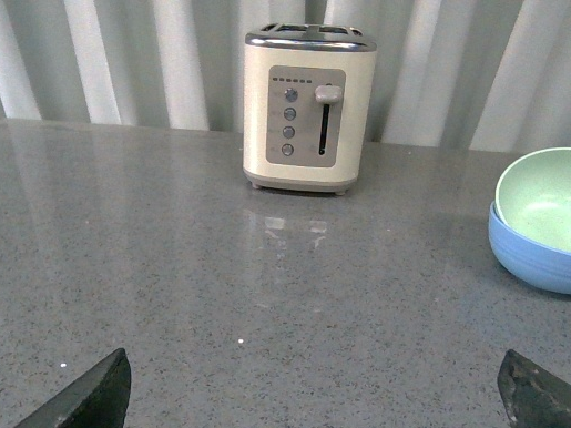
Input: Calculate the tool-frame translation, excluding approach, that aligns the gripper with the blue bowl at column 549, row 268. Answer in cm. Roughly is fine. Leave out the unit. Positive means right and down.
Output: [+23, +11]
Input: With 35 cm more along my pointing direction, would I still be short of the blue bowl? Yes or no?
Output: No.
